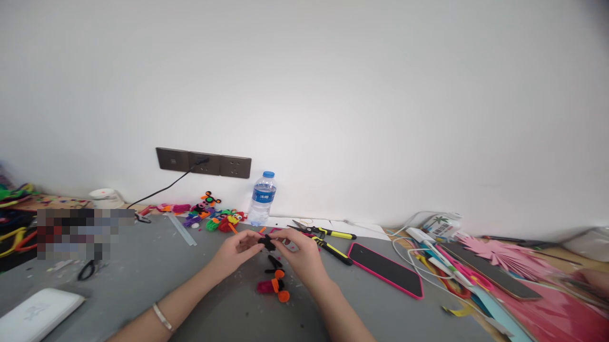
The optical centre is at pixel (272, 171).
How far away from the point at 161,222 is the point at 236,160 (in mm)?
329

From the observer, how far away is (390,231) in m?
0.515

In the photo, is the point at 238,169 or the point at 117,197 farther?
the point at 117,197

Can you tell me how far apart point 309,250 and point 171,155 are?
439 mm

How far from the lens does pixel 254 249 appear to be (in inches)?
11.57

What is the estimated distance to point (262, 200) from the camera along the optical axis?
40.3cm

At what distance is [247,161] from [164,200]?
0.367 m

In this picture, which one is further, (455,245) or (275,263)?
(455,245)

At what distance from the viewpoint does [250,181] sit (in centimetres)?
45.5

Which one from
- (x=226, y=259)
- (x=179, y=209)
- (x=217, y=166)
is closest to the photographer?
(x=226, y=259)

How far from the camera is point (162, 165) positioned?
1.371ft

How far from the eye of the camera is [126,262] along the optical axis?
0.311 m

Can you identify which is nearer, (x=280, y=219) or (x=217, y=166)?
(x=217, y=166)

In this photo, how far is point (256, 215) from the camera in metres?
0.444

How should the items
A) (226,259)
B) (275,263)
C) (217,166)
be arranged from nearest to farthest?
(226,259) → (275,263) → (217,166)

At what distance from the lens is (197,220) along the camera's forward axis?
1.411 feet

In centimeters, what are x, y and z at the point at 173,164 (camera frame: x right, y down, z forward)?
(-27.9, -2.7, 41.9)

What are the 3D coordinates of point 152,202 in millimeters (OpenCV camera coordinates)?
(-419, 141, 519)

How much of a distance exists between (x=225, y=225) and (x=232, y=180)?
166 mm

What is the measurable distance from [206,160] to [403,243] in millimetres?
687

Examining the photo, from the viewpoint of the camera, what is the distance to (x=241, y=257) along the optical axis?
0.281m

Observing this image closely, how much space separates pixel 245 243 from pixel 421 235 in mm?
573

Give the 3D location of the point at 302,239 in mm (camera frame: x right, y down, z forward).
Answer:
(56, 167, 273)
